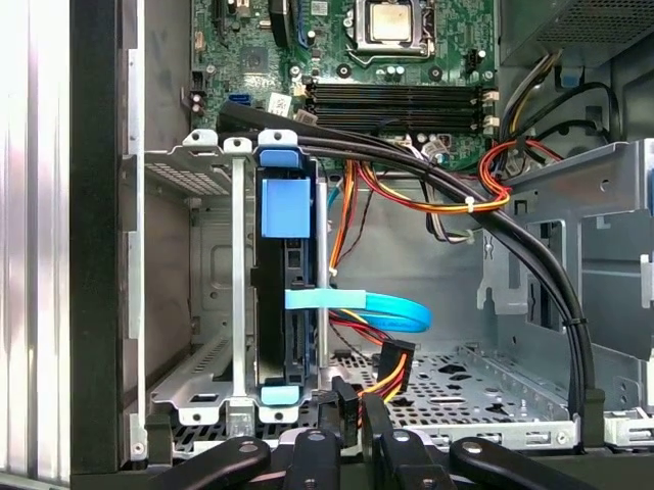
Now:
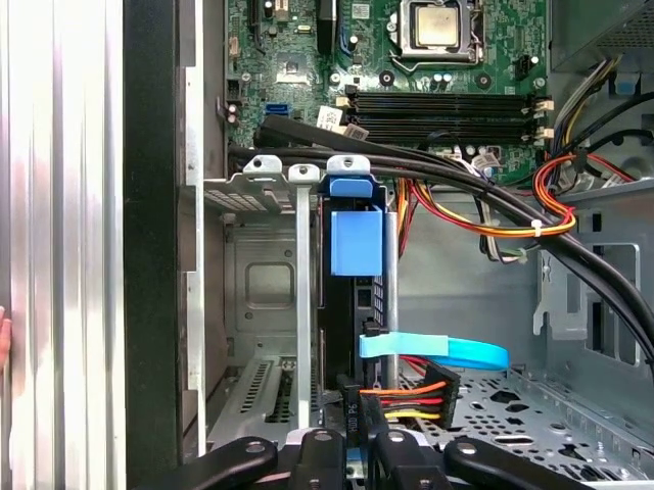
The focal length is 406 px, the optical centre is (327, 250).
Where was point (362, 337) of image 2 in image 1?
[287, 291]
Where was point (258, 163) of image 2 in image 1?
[196, 137]
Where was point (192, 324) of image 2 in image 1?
[133, 280]
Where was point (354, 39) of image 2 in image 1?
[311, 33]
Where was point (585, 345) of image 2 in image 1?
[526, 319]
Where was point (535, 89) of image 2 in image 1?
[484, 81]
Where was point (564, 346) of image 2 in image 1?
[509, 322]
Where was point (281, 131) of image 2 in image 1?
[236, 116]
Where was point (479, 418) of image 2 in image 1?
[422, 384]
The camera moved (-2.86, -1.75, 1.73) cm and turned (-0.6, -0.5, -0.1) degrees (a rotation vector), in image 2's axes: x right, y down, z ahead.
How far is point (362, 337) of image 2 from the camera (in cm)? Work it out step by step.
Match in image 1: (287, 291)
Lens distortion: small
Without the rotation = (287, 291) rotated by (0.6, 0.5, 0.1) degrees = (291, 287)
Shift in x = 291 − 362 = -71 px
Pixels from centre = 291 − 327 = -36 px
Depth = (focal length × move right − pixels from centre × move ahead) ÷ shift = (406 × (-2.86) − (-36) × 1.73) ÷ (-71) = (-1161.16 − (-62.28)) ÷ (-71) = -1098.88 ÷ (-71) = 15.5 cm
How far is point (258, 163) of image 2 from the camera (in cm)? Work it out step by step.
Match in image 1: (196, 137)
Lens distortion: small
Without the rotation = (196, 137) rotated by (0.6, 0.5, 0.1) degrees = (200, 133)
Shift in x = 200 − 258 = -58 px
Pixels from centre = 200 − 327 = -127 px
Depth = (focal length × move right − pixels from centre × move ahead) ÷ shift = (406 × (-2.86) − (-127) × 1.73) ÷ (-58) = (-1161.16 − (-219.71)) ÷ (-58) = -941.45 ÷ (-58) = 16.2 cm
